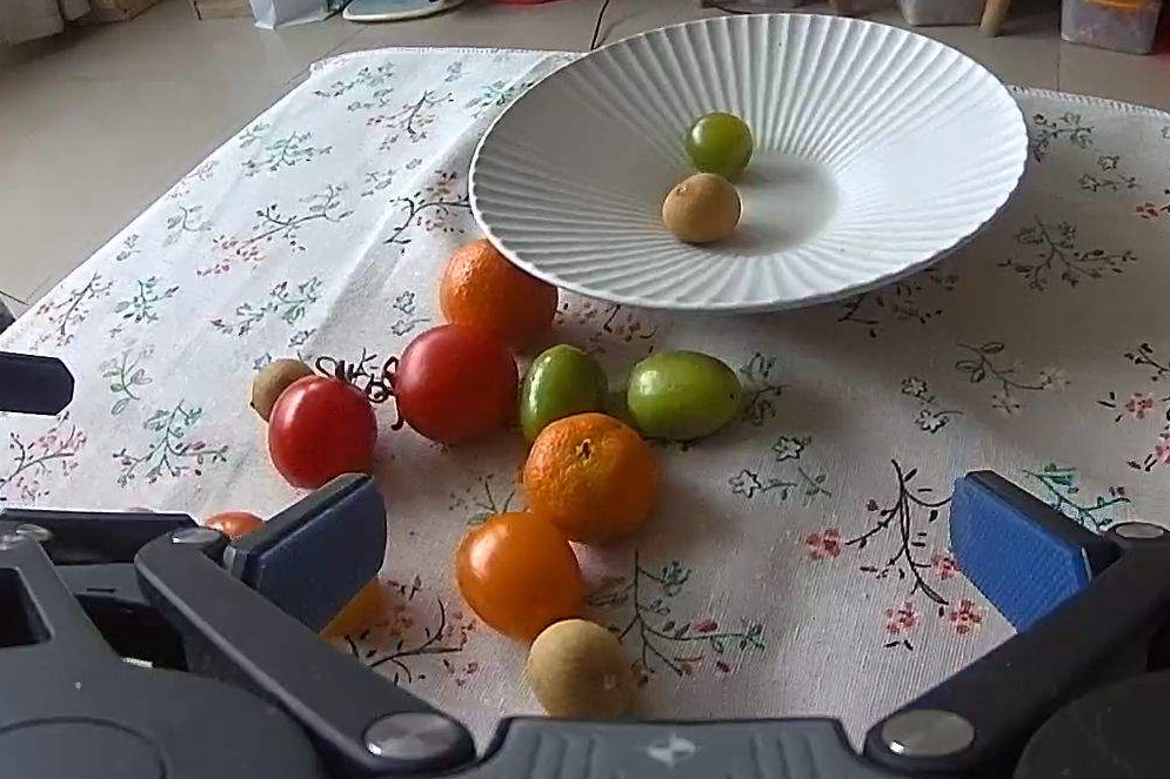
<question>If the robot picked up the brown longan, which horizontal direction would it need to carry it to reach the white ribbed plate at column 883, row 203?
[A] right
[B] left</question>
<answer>A</answer>
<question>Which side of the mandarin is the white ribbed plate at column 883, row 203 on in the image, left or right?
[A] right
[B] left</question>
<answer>A</answer>
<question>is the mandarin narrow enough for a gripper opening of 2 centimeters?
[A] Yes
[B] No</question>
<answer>B</answer>
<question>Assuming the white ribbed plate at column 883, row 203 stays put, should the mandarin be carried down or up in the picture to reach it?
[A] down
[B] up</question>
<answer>B</answer>
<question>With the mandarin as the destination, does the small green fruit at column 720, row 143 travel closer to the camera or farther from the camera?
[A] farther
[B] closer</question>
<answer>B</answer>
